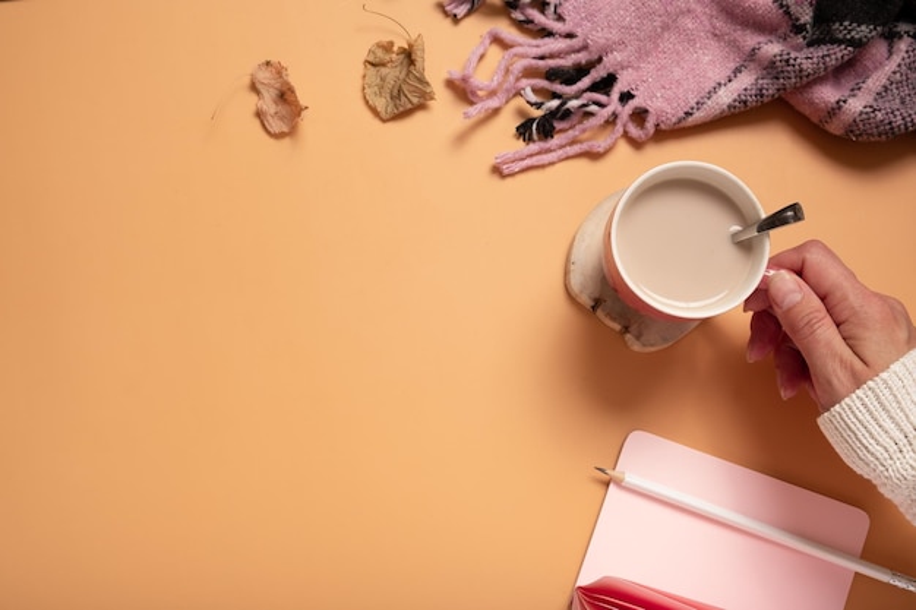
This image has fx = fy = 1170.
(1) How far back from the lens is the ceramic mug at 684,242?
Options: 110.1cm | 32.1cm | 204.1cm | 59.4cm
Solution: 59.4cm
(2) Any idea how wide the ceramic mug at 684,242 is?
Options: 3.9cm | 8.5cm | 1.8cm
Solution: 8.5cm
